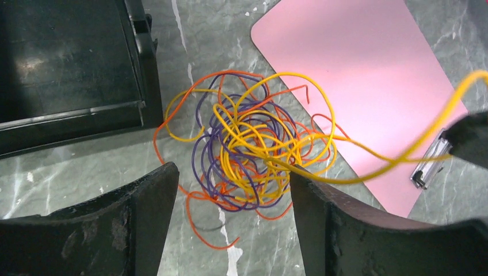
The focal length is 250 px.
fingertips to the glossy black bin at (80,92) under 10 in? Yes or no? Yes
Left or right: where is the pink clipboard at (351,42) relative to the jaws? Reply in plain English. For alignment with the pink clipboard at (351,42), the direction of travel is right.
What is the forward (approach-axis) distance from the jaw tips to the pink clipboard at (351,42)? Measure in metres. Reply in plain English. The remaining forward travel before the fingers are even with the pink clipboard at (351,42) is 0.196 m.
